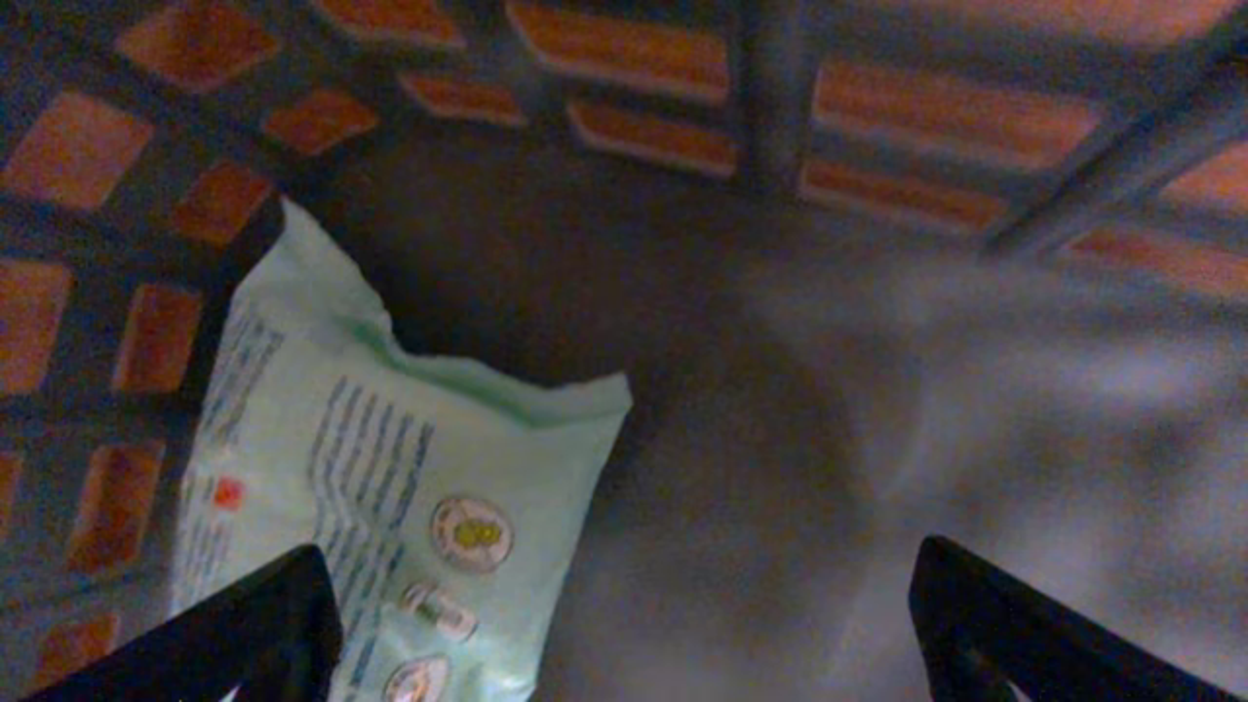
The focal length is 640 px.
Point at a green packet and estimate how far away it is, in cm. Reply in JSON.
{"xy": [387, 455], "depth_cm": 10.0}
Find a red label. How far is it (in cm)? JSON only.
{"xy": [227, 498], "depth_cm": 11.0}
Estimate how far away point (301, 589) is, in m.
0.087
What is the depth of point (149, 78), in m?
0.094
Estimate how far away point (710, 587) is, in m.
0.114
